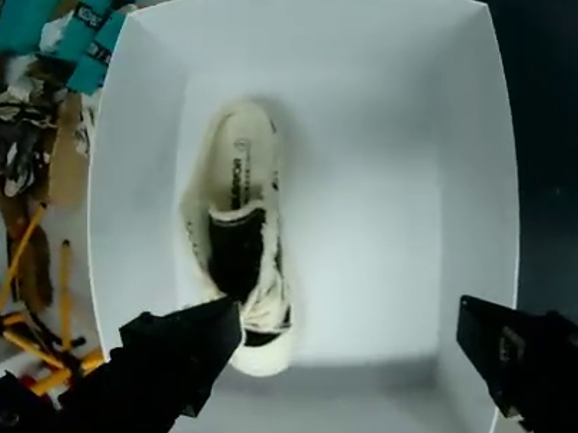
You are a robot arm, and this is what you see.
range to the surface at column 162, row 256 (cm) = 29.4
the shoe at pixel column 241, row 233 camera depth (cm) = 23.3
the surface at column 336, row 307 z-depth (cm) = 30.2
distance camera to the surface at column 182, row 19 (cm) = 20.5
